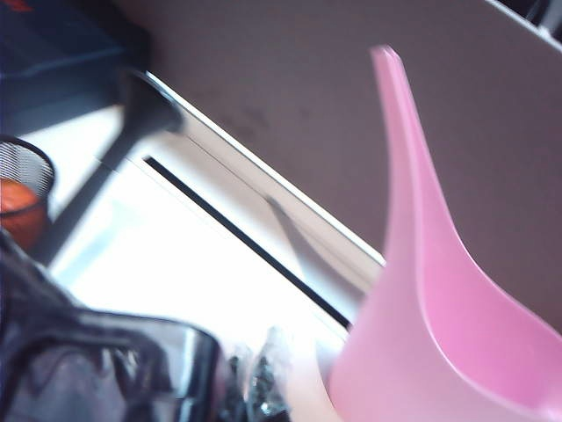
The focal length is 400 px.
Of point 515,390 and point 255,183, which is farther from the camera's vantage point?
point 255,183

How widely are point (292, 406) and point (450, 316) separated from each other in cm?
18.0

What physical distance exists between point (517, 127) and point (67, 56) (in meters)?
0.506

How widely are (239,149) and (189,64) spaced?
141mm

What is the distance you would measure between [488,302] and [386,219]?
0.207 metres

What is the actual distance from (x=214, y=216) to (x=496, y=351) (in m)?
0.350

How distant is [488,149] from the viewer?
0.437 m

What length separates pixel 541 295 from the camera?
48.9 cm

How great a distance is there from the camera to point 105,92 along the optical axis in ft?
1.799

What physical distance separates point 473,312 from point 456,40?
26.6cm

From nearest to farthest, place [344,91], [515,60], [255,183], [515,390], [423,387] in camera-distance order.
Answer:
1. [423,387]
2. [515,390]
3. [515,60]
4. [344,91]
5. [255,183]

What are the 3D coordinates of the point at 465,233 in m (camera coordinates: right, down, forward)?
(0.224, 0.030, 0.500)

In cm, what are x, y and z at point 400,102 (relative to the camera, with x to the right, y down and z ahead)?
(8.7, -8.1, 30.2)

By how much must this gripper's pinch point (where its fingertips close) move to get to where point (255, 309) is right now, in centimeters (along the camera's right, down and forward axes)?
(-2.6, 7.8, 36.5)

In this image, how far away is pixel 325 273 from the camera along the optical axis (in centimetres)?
54.2

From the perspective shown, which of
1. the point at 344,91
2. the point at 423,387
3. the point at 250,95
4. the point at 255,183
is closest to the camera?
the point at 423,387

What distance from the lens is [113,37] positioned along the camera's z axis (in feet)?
1.749

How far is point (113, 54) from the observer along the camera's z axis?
51.7 centimetres

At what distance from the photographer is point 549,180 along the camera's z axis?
0.422 meters

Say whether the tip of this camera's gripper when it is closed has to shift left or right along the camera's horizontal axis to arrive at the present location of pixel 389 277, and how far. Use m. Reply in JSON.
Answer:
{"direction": "right", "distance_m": 0.095}

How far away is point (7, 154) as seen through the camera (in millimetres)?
360

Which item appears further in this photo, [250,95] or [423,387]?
[250,95]

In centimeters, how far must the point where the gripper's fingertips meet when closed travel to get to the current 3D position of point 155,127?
21.0

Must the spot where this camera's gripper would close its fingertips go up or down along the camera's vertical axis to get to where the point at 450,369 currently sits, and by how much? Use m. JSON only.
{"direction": "down", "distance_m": 0.075}

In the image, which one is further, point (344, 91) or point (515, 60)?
point (344, 91)

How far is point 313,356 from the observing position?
0.454 metres

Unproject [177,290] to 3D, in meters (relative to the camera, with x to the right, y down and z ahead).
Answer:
(-0.118, 0.088, 0.436)
